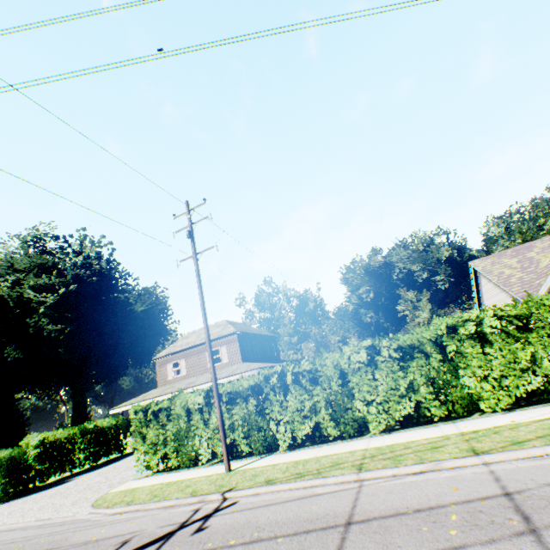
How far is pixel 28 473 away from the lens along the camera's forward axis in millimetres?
17969

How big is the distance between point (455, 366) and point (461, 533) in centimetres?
750

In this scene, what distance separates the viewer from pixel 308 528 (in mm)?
5219

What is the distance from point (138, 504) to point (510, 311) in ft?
44.8

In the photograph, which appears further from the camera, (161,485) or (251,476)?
(161,485)

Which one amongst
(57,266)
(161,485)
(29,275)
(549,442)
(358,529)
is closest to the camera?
(358,529)

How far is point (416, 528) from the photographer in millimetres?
4387

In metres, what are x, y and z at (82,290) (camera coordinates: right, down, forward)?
(-32.89, 2.72, 47.09)

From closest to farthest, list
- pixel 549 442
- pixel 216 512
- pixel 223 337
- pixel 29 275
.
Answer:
pixel 549 442, pixel 216 512, pixel 223 337, pixel 29 275

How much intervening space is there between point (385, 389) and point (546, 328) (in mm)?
5360

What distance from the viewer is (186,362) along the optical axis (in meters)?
28.3

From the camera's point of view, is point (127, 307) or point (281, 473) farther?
point (127, 307)

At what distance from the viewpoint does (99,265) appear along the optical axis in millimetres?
46125

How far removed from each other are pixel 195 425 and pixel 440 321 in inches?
448

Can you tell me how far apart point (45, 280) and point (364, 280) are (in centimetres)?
5340

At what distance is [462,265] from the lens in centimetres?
6406

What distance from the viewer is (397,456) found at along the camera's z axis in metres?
7.24

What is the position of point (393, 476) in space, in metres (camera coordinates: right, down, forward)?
(2.78, 4.73, 6.46)

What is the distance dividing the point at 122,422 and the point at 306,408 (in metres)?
22.4

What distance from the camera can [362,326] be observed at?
197ft

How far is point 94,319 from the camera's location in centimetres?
4753

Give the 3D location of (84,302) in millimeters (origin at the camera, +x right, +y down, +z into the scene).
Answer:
(-30218, 4434, 43656)

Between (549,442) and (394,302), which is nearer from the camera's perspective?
(549,442)
